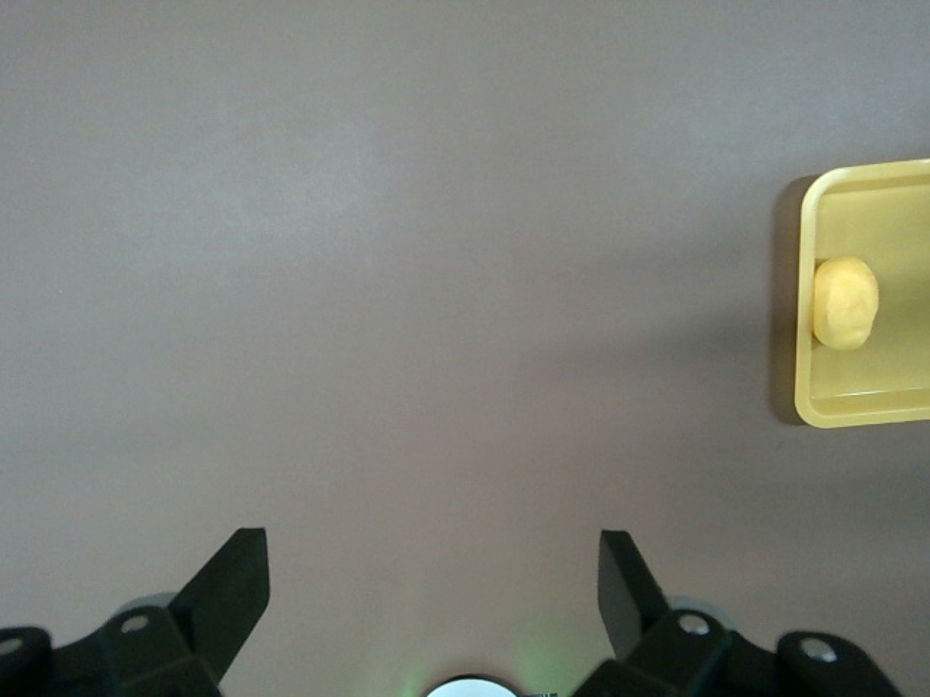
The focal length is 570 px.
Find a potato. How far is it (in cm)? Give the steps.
Location: (844, 302)
Opposite edges: (845, 257), (845, 350)
Span in the image = 350 - 257 = 93 px
Real span ≈ 9.2 cm
Depth = focal length · real span / span in the image = 570 · 9.2 / 93 = 56.4 cm
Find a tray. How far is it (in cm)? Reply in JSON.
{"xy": [869, 410], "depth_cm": 58.7}
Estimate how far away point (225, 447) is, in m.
0.637
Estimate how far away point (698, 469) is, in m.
0.622
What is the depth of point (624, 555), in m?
0.133
